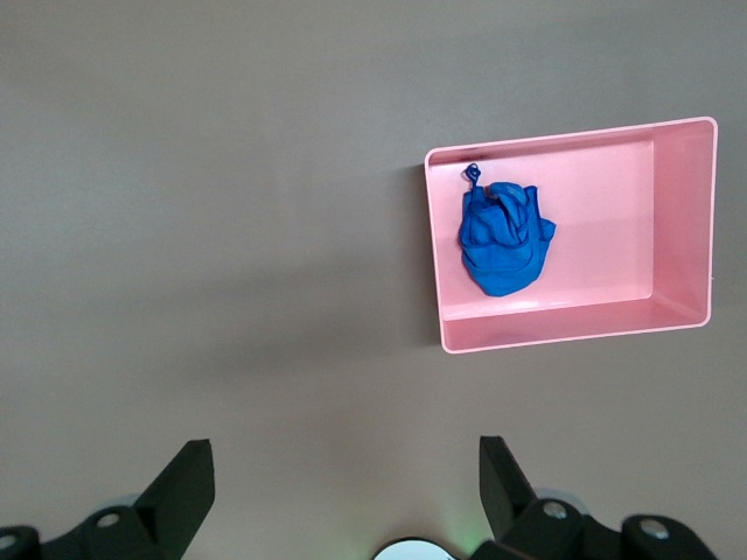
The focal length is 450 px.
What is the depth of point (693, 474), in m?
0.687
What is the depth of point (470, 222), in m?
0.598
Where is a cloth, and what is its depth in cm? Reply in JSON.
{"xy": [504, 233], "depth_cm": 57.7}
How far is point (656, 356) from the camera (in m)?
0.648
